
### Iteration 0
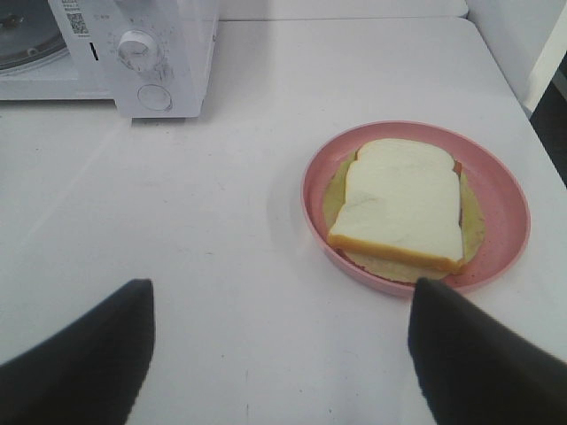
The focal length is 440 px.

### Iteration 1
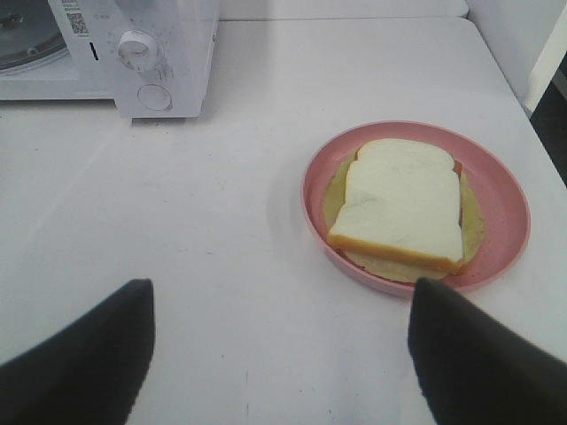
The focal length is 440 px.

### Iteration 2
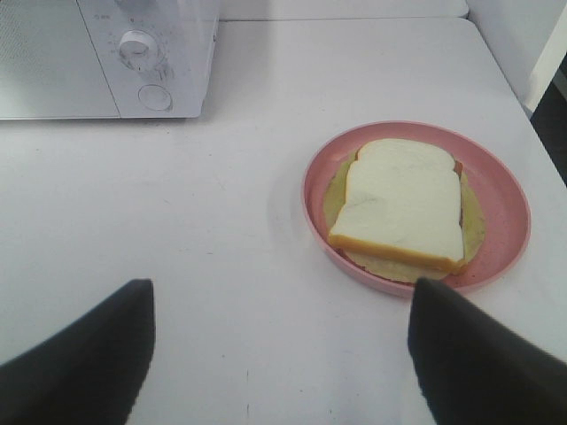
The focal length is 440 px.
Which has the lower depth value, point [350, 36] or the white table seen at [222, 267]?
The white table seen at [222, 267]
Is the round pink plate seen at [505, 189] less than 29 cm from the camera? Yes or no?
No
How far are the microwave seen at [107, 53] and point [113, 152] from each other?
11.2 cm
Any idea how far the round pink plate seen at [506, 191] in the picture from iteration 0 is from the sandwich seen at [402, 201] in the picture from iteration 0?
12.2 cm
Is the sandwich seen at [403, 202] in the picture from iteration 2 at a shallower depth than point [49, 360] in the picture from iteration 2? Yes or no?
No
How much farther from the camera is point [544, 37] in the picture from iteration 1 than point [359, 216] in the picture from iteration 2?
14.0 cm
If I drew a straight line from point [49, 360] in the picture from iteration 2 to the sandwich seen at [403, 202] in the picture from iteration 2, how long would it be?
34.8 cm
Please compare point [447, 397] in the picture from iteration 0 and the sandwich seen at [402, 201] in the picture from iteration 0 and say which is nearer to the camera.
Point [447, 397] in the picture from iteration 0
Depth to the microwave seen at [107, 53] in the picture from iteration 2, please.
45.3 cm
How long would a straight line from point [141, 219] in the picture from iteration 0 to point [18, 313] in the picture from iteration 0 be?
13.1 cm
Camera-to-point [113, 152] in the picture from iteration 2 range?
50.9 cm
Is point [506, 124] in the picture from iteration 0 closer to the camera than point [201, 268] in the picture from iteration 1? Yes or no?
No
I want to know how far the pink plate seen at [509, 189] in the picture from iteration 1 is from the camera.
43.4 cm
